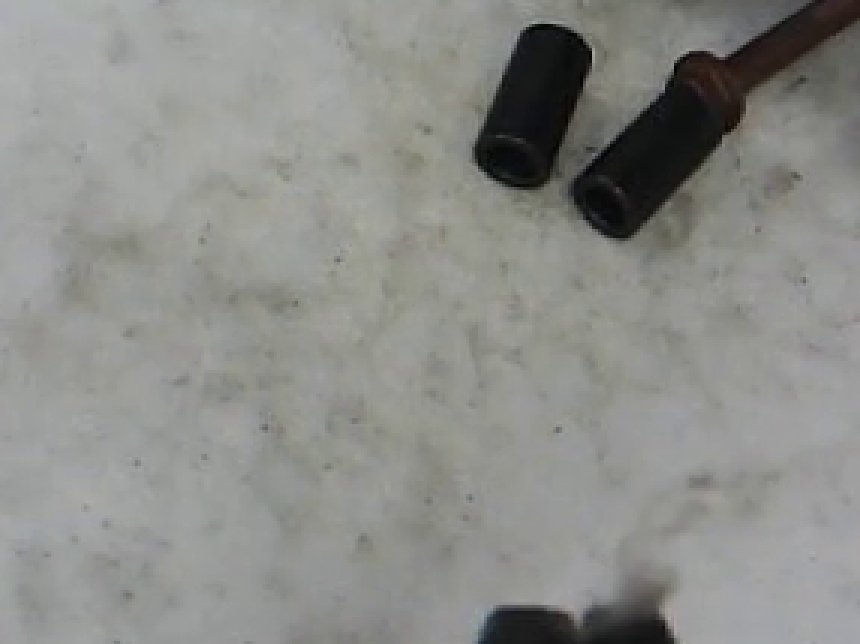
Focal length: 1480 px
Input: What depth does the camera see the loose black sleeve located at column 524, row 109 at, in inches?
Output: Close to 12.6 in.
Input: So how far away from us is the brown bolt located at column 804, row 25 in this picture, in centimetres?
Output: Estimated at 36.1 cm.
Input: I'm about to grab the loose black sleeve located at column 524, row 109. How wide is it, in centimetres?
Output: 1.7 cm wide.
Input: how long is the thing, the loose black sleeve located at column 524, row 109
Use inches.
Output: 1.5 in end to end.
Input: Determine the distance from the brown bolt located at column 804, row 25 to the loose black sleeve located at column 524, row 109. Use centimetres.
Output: approx 8.3 cm
